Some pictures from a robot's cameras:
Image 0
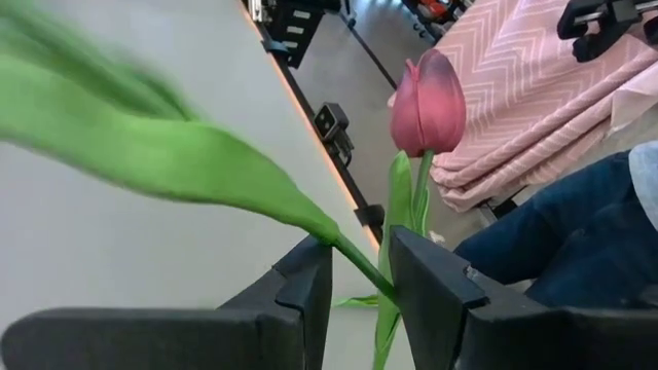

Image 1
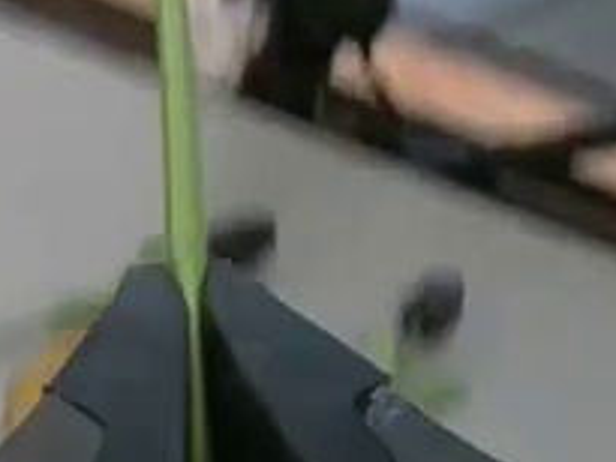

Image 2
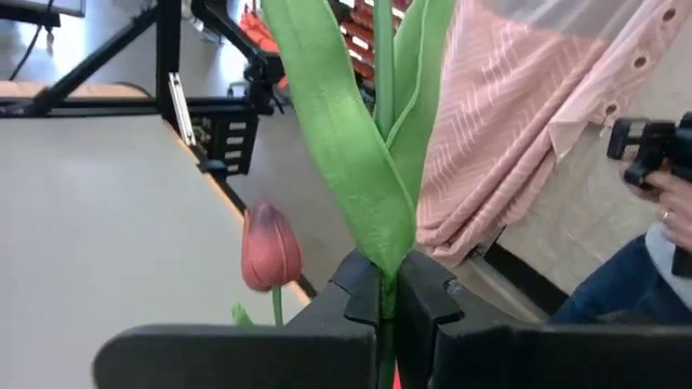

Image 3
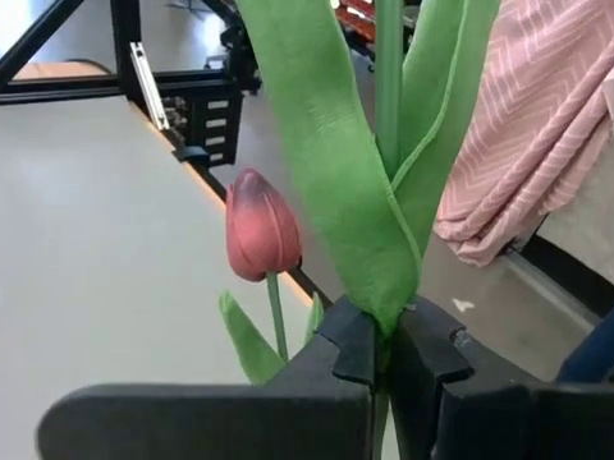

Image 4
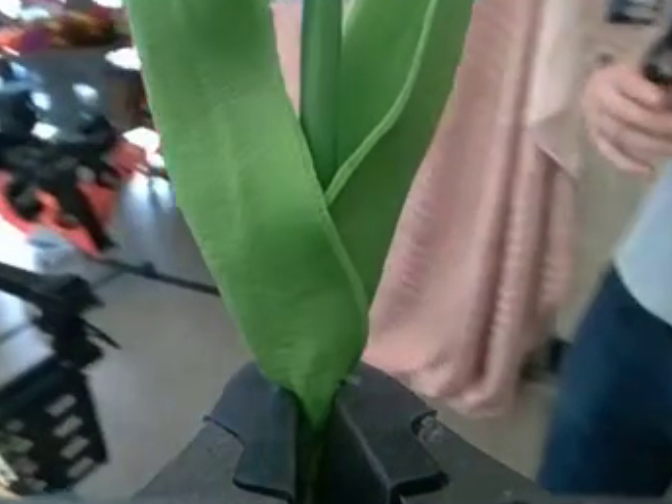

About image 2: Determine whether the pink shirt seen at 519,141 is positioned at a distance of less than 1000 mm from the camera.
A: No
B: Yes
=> A
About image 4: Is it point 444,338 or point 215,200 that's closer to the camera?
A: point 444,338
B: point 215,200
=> B
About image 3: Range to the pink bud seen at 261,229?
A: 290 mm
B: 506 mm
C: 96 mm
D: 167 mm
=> D
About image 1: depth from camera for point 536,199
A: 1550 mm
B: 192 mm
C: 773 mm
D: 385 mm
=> C
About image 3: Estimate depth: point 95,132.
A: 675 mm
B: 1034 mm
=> A
